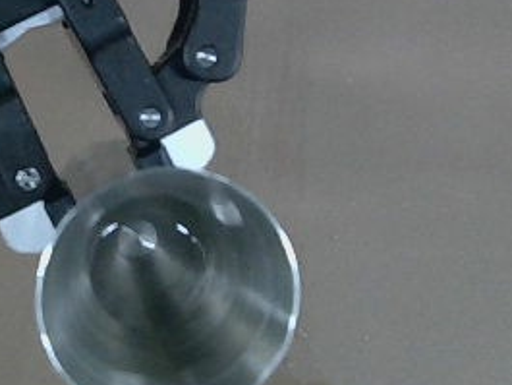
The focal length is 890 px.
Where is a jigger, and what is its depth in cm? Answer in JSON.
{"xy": [169, 275], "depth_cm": 19.2}
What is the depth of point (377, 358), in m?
0.397
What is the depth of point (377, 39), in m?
0.434
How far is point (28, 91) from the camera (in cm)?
41.3
